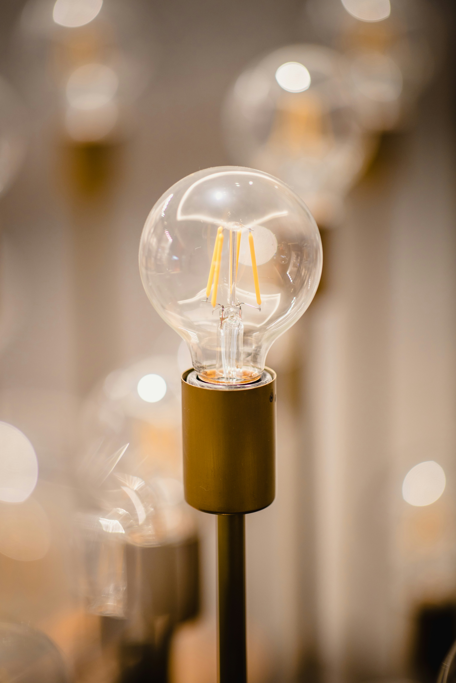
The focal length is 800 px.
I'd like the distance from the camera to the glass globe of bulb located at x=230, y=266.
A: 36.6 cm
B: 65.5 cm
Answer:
A
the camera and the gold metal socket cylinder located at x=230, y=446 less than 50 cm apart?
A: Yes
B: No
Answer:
A
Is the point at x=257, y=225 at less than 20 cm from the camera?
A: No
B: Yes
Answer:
A
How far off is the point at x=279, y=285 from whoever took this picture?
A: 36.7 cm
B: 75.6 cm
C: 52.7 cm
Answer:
A
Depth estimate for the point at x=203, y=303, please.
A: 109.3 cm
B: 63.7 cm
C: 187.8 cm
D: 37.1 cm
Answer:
D
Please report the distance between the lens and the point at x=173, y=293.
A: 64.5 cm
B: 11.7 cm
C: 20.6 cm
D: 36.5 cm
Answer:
D
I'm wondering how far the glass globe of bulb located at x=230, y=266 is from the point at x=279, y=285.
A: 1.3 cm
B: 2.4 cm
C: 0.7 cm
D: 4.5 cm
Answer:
B
